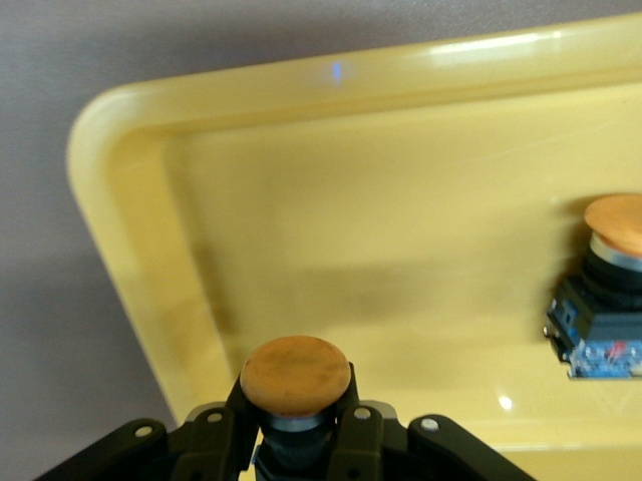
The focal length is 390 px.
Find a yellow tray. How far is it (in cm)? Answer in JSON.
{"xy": [301, 251], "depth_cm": 18.6}
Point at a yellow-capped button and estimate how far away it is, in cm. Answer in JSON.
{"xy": [295, 374], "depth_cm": 12.9}
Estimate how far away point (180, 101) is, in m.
0.130
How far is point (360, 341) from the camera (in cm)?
21.0
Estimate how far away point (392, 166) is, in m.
0.164
